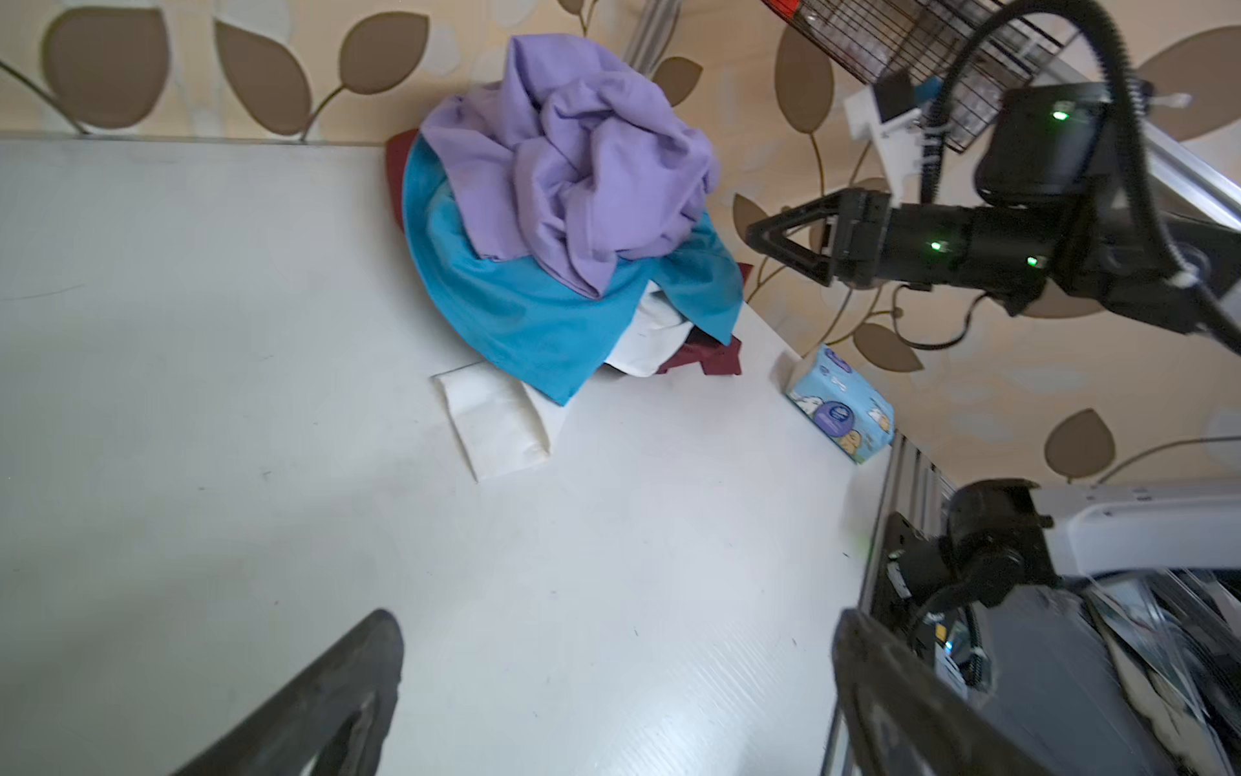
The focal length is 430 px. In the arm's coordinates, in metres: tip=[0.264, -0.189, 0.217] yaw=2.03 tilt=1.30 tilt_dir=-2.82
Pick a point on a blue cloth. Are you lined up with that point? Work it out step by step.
Blue cloth: at (545, 332)
Where the gripper would land if lowered vertically: (439, 771)
Offset right in the image ≈ 0.004 m
Offset up in the image ≈ 0.270 m
Image right, in the arm's axes = (cos(yaw), sin(yaw)) = (cos(2.03), sin(2.03)) = (-0.443, 0.896)
Image up, in the arm's axes = (-sin(yaw), cos(yaw)) = (-0.896, -0.443)
Move = offset right * image right + offset up * image up = 0.004 * (-0.443, 0.896) + 0.270 * (-0.896, -0.443) = (-0.244, -0.116) m
Target = tip + move = (0.264, -0.189) + (-0.244, -0.116) = (0.020, -0.305) m
Distance to move = sqrt((-0.244)^2 + (-0.116)^2) = 0.270 m
Lined up (within 0.02 m)? 0.270 >= 0.02, so no
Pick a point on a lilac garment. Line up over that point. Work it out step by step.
Lilac garment: at (583, 176)
Where the gripper would land if lowered vertically: (439, 771)
Offset right in the image ≈ -0.003 m
Offset up in the image ≈ 0.372 m
Image right, in the arm's axes = (cos(yaw), sin(yaw)) = (cos(2.03), sin(2.03)) = (-0.443, 0.896)
Image up, in the arm's axes = (-sin(yaw), cos(yaw)) = (-0.896, -0.443)
Move = offset right * image right + offset up * image up = -0.003 * (-0.443, 0.896) + 0.372 * (-0.896, -0.443) = (-0.332, -0.167) m
Target = tip + move = (0.264, -0.189) + (-0.332, -0.167) = (-0.068, -0.356) m
Distance to move = sqrt((-0.332)^2 + (-0.167)^2) = 0.372 m
Lined up to begin with (within 0.02 m)? 0.372 >= 0.02, so no
